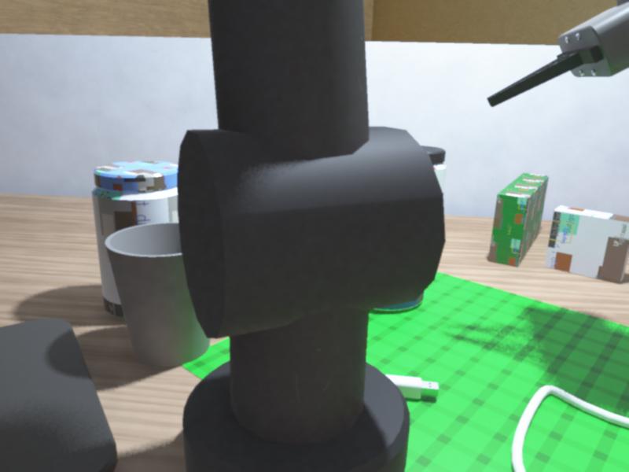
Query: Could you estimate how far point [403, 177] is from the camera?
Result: about 23.8 cm
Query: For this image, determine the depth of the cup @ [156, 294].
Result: about 36.2 cm
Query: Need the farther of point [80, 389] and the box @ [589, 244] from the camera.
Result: the box @ [589, 244]
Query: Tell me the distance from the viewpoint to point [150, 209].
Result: about 42.8 cm
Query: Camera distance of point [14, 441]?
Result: about 29.4 cm
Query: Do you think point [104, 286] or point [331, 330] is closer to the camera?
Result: point [331, 330]
